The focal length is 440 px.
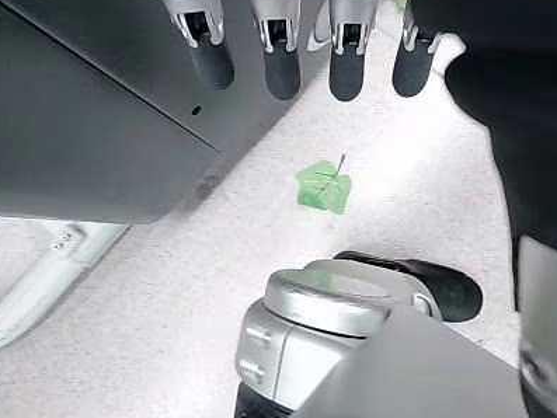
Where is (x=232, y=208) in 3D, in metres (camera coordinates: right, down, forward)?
(-0.063, 0.000, 0.630)

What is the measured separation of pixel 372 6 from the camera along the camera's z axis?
152mm

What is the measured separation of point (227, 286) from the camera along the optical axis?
617mm

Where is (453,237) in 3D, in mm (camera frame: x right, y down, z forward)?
(233, 38, 555)

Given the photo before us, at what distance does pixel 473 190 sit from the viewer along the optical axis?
0.56m

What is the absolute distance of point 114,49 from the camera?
292 millimetres

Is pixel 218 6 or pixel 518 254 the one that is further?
pixel 218 6

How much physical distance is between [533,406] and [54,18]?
0.27 meters

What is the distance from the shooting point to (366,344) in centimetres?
18.0

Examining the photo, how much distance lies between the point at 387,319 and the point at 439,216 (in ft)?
1.26

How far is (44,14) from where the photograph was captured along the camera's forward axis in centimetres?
23.9

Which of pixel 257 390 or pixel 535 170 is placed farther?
pixel 257 390

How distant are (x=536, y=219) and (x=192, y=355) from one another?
611 millimetres

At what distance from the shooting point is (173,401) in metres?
0.62

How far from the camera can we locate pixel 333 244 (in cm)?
58.9

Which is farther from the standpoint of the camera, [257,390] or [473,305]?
[473,305]

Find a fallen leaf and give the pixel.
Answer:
(323, 185)

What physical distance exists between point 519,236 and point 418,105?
1.840 feet
